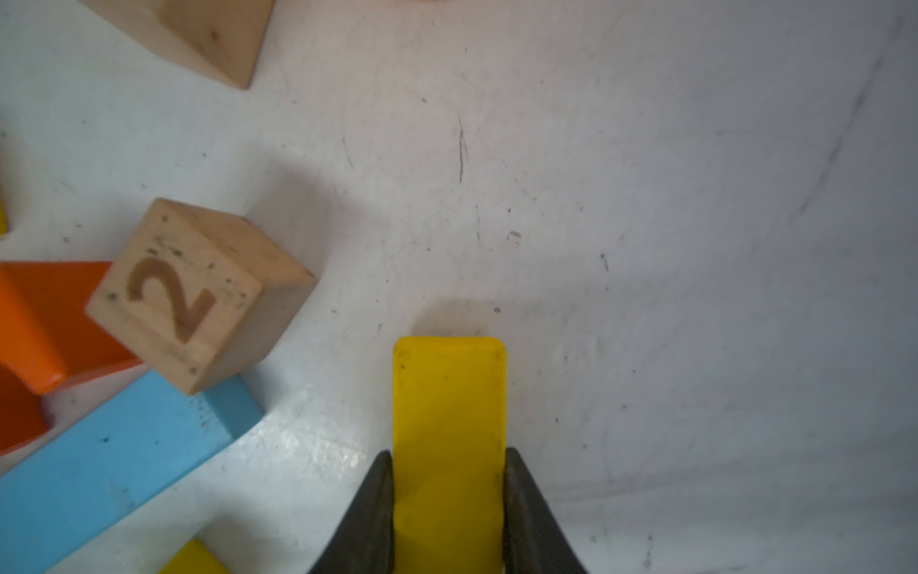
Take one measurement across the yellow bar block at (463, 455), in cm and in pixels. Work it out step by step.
True size ~ 2.9 cm
Edges: (393, 455), (504, 456)
Size in pixels = sqrt((504 - 393)**2 + (456 - 455)**2) = 111 px
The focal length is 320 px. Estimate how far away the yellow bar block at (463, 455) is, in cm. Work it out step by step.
Depth = focal length * true size / size in pixels = 320 * 2.9 / 111 = 8.4 cm
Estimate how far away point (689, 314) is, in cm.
10.0
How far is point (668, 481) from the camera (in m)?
0.10
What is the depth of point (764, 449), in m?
0.10
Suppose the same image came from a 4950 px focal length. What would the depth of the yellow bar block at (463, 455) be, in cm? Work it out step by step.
Depth = focal length * true size / size in pixels = 4950 * 2.9 / 111 = 129.3 cm
